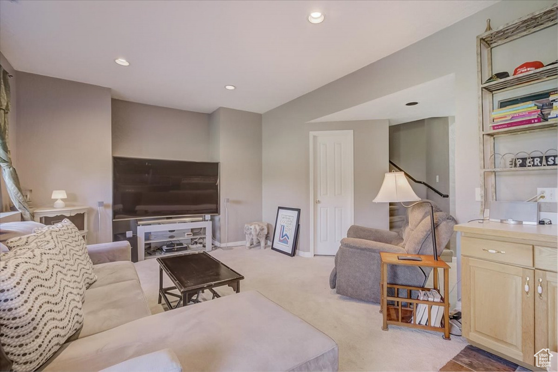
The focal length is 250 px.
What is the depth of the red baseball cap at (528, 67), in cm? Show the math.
Edge pixels: (513, 73), (544, 64)
Real size across the line of sight: about 22.8 cm
Size in the image = sqrt((544 - 513)^2 + (73 - 64)^2) = 32 px
Depth = focal length * real size / size in the image = 250 * 22.8 / 32 = 178.1 cm
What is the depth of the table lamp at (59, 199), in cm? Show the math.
Edge pixels: (59, 190), (59, 208)
Real size across the line of sight: about 23.4 cm
Size in the image = 208 - 190 = 18 px
Depth = focal length * real size / size in the image = 250 * 23.4 / 18 = 325.0 cm
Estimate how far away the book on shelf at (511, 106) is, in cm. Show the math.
Edge pixels: (492, 111), (534, 103)
Real size across the line of sight: about 30.7 cm
Size in the image = sqrt((534 - 492)^2 + (111 - 103)^2) = 43 px
Depth = focal length * real size / size in the image = 250 * 30.7 / 43 = 178.5 cm
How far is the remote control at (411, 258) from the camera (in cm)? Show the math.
Edge pixels: (397, 257), (421, 259)
Real size across the line of sight: about 19.9 cm
Size in the image = sqrt((421 - 397)^2 + (259 - 257)^2) = 24 px
Depth = focal length * real size / size in the image = 250 * 19.9 / 24 = 207.3 cm
